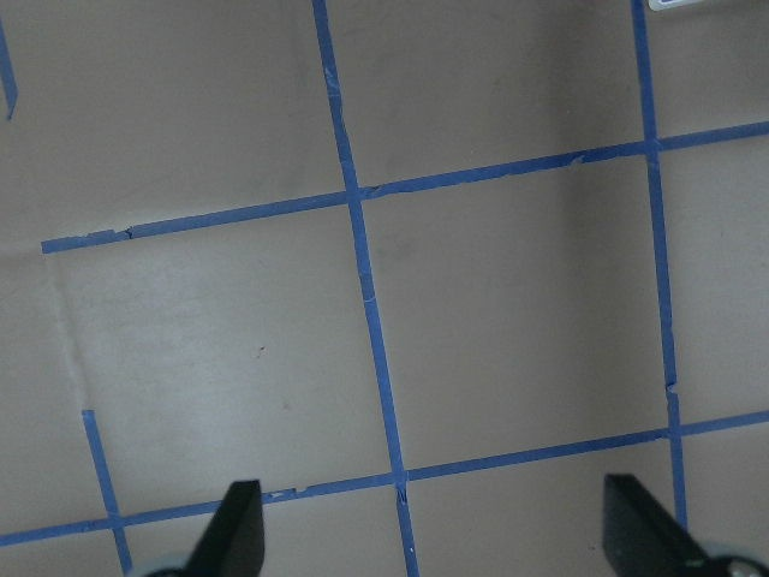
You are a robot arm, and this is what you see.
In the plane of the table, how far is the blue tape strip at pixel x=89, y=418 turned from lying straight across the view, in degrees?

81

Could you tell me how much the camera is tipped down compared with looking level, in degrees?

81

